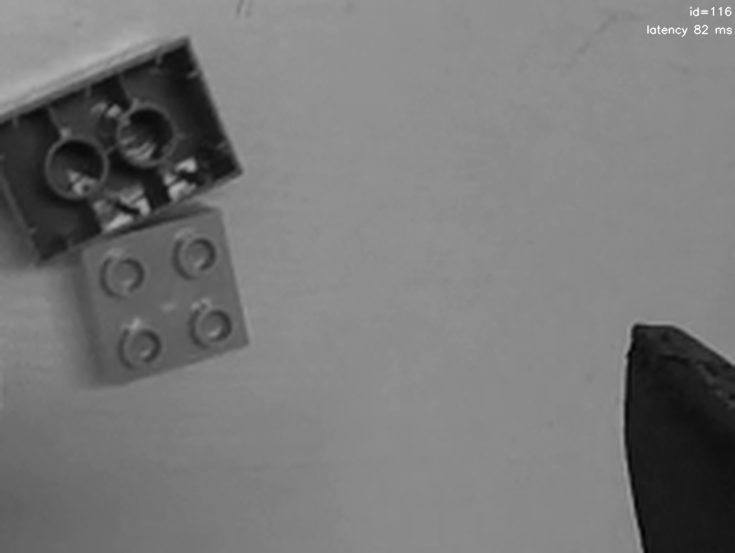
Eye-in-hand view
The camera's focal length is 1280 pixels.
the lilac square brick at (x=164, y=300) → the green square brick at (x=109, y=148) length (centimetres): 3.4
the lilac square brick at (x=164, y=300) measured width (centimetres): 3.3
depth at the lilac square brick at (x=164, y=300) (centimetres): 27.2
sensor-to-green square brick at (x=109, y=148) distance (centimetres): 26.7
